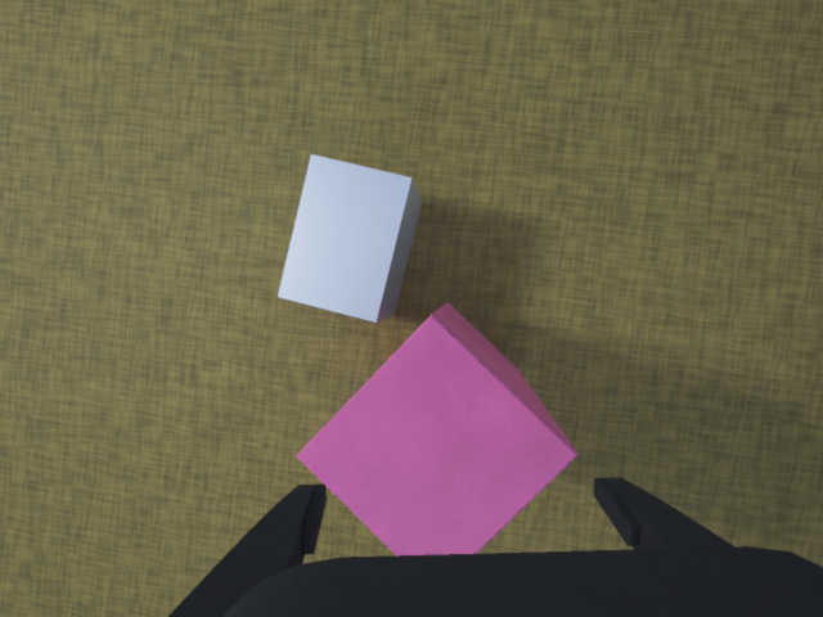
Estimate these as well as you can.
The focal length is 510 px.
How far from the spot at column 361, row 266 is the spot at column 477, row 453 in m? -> 0.141
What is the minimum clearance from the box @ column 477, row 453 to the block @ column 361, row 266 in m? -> 0.020
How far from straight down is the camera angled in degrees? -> 6
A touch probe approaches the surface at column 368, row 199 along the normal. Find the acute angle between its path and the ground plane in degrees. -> 90
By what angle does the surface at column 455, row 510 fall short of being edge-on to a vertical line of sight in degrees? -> 90
